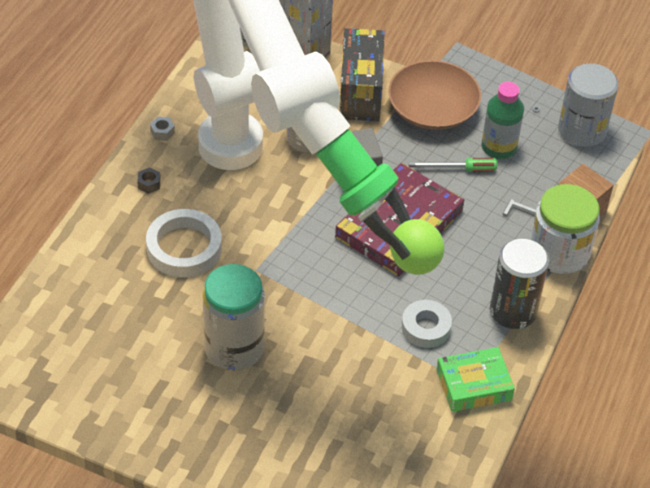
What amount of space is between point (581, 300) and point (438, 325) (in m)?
1.285

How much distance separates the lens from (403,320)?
2.161 metres

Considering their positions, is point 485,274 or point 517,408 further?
point 485,274

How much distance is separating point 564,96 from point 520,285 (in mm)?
401

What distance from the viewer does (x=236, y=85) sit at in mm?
2245

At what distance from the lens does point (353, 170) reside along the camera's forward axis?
73.20 inches

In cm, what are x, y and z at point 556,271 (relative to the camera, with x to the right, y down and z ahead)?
(32.5, 3.8, 223.6)

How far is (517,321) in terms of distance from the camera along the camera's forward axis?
7.096 ft

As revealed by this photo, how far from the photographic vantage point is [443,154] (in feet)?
7.825

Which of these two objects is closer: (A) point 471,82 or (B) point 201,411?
(B) point 201,411

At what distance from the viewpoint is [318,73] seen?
1.847m

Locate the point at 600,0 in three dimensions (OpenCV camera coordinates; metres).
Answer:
(0.688, -0.609, 3.992)

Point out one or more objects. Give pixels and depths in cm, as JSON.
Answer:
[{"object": "jar", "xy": [566, 227], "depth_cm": 216.9}, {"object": "can", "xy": [587, 105], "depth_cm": 233.2}]

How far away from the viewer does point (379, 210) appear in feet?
7.464

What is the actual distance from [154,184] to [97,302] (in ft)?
0.707

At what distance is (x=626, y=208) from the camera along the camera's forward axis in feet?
11.652

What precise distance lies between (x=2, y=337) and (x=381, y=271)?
0.529m

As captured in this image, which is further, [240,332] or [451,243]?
[451,243]
